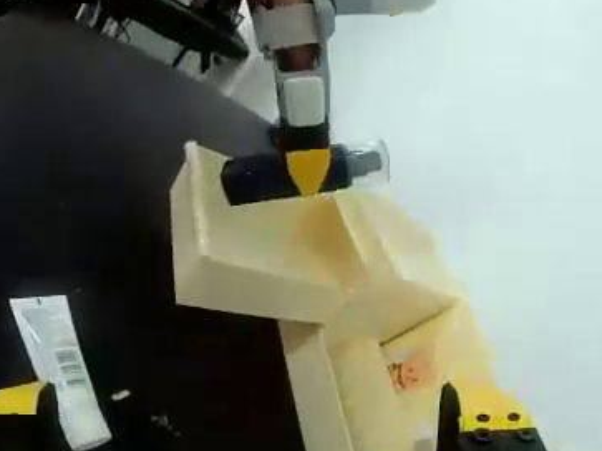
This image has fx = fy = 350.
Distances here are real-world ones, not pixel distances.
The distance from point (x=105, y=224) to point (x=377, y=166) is 24.0 cm.
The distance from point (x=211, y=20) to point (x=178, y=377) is 135.1 cm.
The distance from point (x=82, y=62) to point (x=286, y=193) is 43.8 cm.
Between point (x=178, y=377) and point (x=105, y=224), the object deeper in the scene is point (x=105, y=224).
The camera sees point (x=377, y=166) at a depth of 24.6 cm.
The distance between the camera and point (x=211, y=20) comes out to 118.9 cm.
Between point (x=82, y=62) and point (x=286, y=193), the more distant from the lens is point (x=82, y=62).
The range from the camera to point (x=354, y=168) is 23.9 cm.
